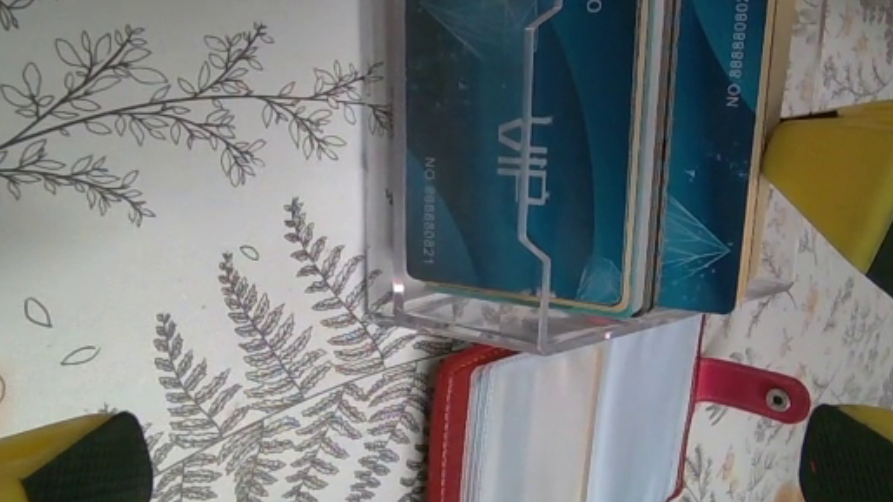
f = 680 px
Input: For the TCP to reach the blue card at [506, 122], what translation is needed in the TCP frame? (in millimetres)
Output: 8 mm right, 19 mm up, 76 mm forward.
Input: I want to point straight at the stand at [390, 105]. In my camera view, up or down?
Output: Up.
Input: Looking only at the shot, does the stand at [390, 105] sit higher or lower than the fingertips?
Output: Higher.
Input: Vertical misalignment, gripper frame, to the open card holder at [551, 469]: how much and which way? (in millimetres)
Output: 114 mm down.
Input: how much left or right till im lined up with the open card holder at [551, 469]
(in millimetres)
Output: 29 mm right.
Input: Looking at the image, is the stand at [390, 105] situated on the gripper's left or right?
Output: Left.
